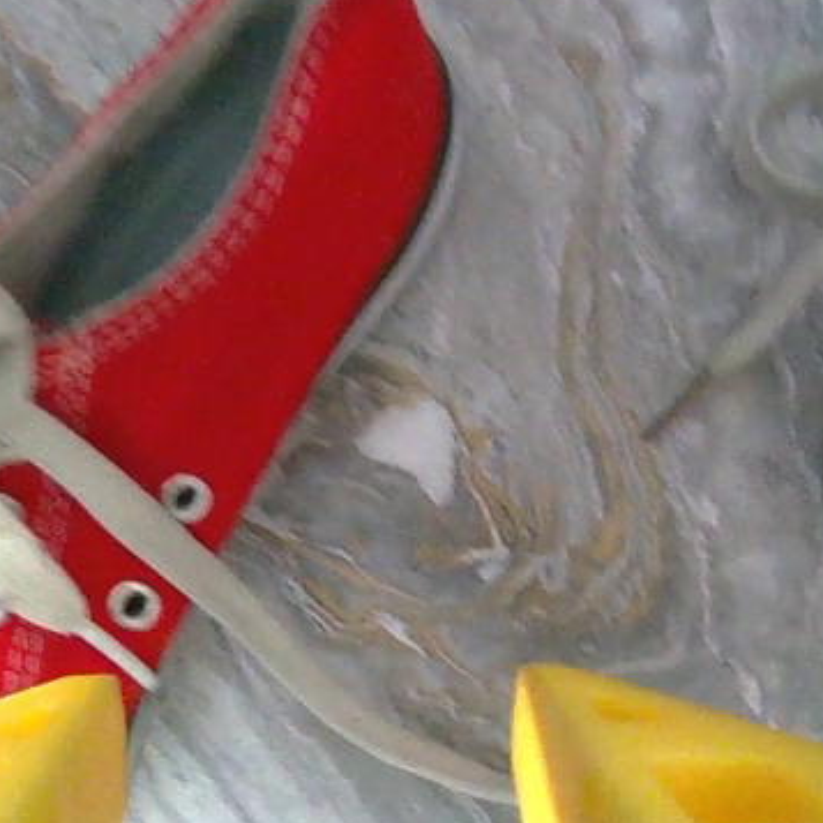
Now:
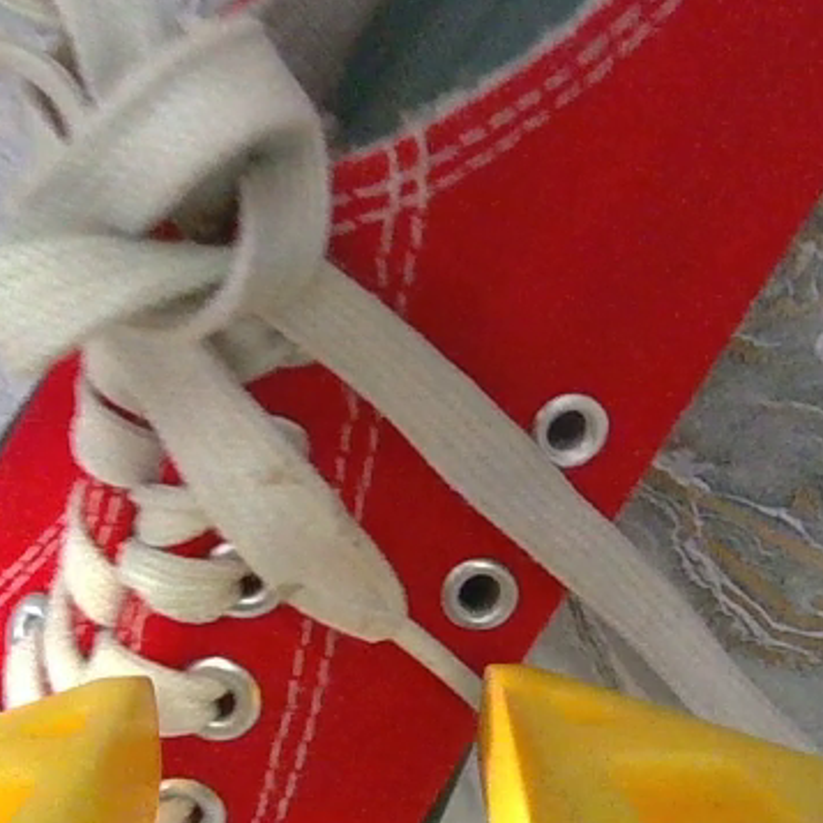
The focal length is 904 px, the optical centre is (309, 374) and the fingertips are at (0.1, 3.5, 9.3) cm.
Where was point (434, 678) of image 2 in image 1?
[110, 662]
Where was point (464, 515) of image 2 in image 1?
[122, 554]
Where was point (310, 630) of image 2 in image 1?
[24, 634]
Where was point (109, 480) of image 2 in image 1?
out of view
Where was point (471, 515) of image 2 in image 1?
[127, 554]
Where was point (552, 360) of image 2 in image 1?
[171, 457]
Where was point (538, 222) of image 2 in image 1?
[162, 376]
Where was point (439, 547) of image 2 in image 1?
[107, 575]
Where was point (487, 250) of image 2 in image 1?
[132, 392]
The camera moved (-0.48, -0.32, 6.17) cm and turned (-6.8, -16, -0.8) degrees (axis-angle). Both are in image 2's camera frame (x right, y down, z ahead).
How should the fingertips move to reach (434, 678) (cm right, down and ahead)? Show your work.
Same point in image 1: (110, 662)
Lens distortion: small
With the camera's turn undone = (110, 662) rotated by (6.8, 16, 0.8) degrees = (365, 541)
Parallax in y = 541 - 678 = -137 px
Pixels from centre = 541 - 374 = 167 px
Depth = (focal length × move down - pixels from centre × move ahead) / parallax = (904 × (-0.32) - 167 × 6.17) / (-137) = (-289.28 - 1030.39) / (-137) = -1319.67 / (-137) = 9.6 cm
Right of the camera = (x - centre x) × depth / focal length = (434 - 309) × 9.6 / 904 = 1.3 cm
Down from the camera = (y - centre y) × depth / focal length = (678 - 374) × 9.6 / 904 = 3.2 cm
From the fingertips = (right, down, depth) - fingertips = (1.3, 3.2, 9.6) - (0.1, 3.5, 9.3) = (1.2, -0.3, 0.3) cm
Would the fingertips close on that exact spot? yes
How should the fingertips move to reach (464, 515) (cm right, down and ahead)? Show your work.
Same point in image 1: (122, 554)
Lens distortion: small
With the camera's turn undone = (122, 554) rotated by (6.8, 16, 0.8) degrees = (377, 441)
Parallax in x = 377 - 464 = -87 px
Pixels from centre = 377 - 309 = 68 px
Depth = (focal length × move right - pixels from centre × move ahead) / parallax = (904 × (-0.48) - 68 × 6.17) / (-87) = (-433.92 - 419.56) / (-87) = -853.48 / (-87) = 9.8 cm
Right of the camera = (x - centre x) × depth / focal length = (464 - 309) × 9.8 / 904 = 1.7 cm
Down from the camera = (y - centre y) × depth / focal length = (515 - 374) × 9.8 / 904 = 1.5 cm
From the fingertips = (right, down, depth) - fingertips = (1.7, 1.5, 9.8) - (0.1, 3.5, 9.3) = (1.6, -2.0, 0.5) cm
Would the fingertips close on that exact spot? maybe
